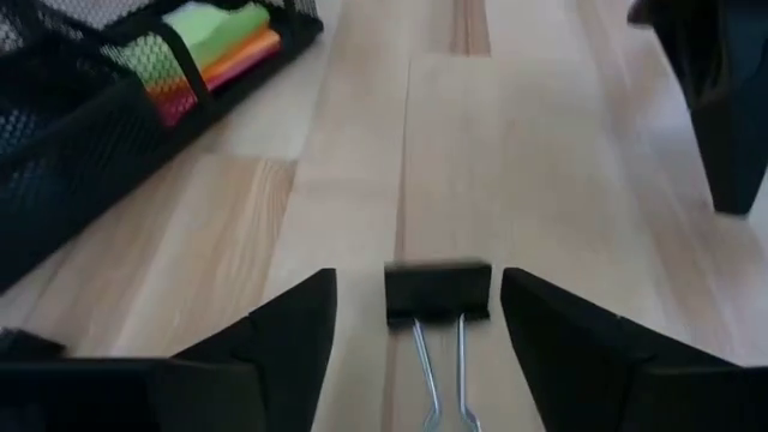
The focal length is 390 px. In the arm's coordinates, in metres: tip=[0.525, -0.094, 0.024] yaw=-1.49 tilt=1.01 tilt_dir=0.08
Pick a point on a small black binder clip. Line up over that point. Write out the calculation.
Small black binder clip: pixel (438, 294)
Where the gripper would land: (418, 317)
Gap right in the picture ≈ 0.007 m
Gap up in the picture ≈ 0.006 m
Picture right, in the arm's axes = (cos(yaw), sin(yaw)) = (cos(-1.49), sin(-1.49)) = (0.081, -0.997)
Picture up, in the arm's axes = (-sin(yaw), cos(yaw)) = (0.997, 0.081)
Move = gap right · picture right + gap up · picture up = 0.007 · (0.081, -0.997) + 0.006 · (0.997, 0.081) = (0.007, -0.006) m
Goal = tip + move = (0.525, -0.094) + (0.007, -0.006) = (0.532, -0.100) m
Length of the move = √(0.007² + (-0.006)²) = 0.009 m
Lined up before moving (within 0.02 m)? 0.009 < 0.02, so yes
